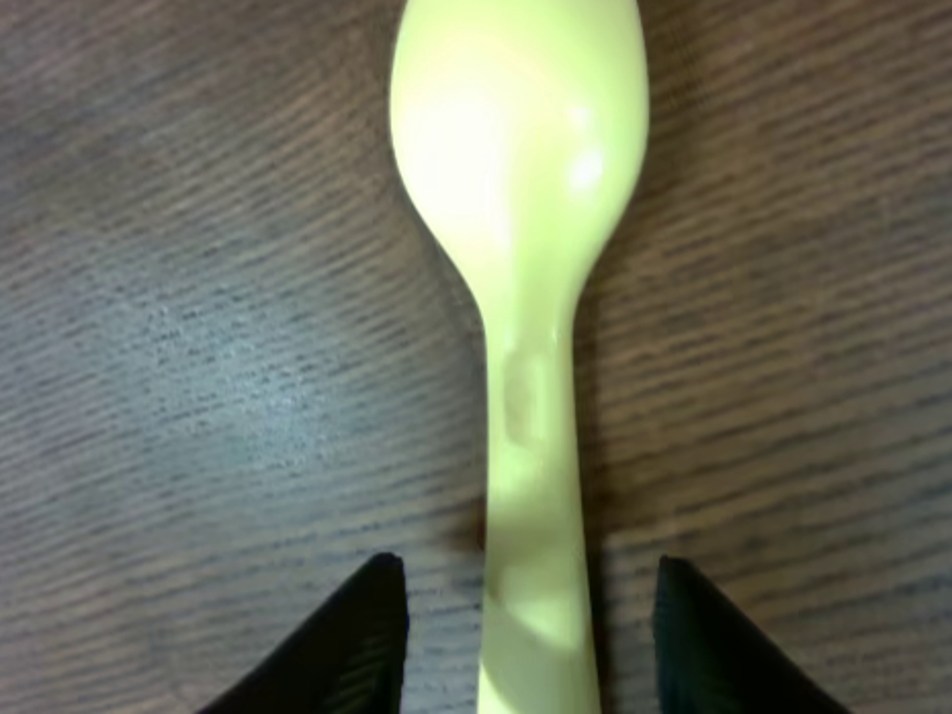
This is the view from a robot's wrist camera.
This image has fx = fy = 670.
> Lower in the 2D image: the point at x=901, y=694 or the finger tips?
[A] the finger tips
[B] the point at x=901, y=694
[B]
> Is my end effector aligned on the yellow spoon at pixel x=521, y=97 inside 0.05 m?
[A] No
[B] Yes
[A]
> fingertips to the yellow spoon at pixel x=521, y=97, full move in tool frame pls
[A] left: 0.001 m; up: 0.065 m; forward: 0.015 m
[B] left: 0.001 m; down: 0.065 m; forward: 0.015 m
[A]
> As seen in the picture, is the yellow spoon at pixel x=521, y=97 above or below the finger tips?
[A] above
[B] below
[A]
